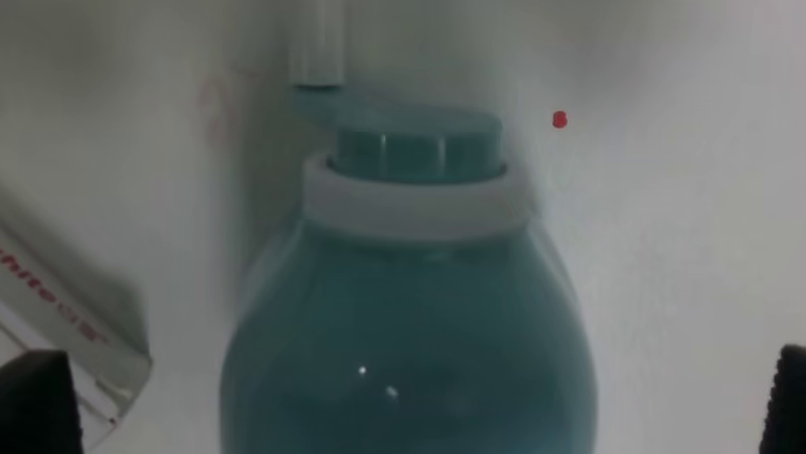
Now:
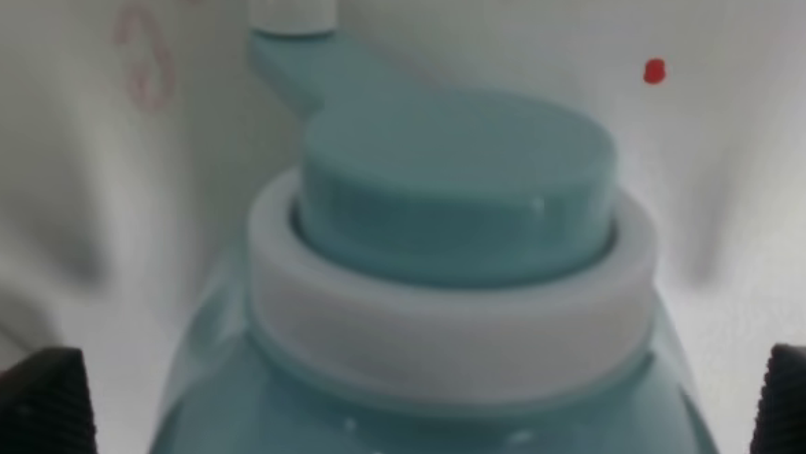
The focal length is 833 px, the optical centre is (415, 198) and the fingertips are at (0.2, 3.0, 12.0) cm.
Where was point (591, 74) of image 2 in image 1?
[517, 121]
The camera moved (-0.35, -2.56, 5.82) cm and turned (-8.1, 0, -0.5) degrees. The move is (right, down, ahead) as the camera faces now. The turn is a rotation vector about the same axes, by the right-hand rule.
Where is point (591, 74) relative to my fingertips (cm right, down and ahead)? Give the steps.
Same point in image 1: (517, 121)
Lens distortion: small
Without the rotation = (517, 121) rotated by (8.1, 0, 0.5) degrees = (521, 1)
Parallax in y = 1 - 74 = -73 px
Pixels from centre = 1 - 198 = -197 px
Depth = (focal length * move down - pixels from centre * move ahead) / parallax = (833 * (-2.56) - (-197) * 5.82) / (-73) = (-2132.48 - (-1146.54)) / (-73) = -985.94 / (-73) = 13.5 cm
Right of the camera = (x - centre x) * depth / focal length = (591 - 415) * 13.5 / 833 = 2.9 cm
Down from the camera = (y - centre y) * depth / focal length = (74 - 198) * 13.5 / 833 = -2.0 cm
Offset = (right, down, depth) - fingertips = (2.9, -2.0, 13.5) - (0.2, 3.0, 12.0) = (2.7, -5.0, 1.5) cm
Between the fingers? no
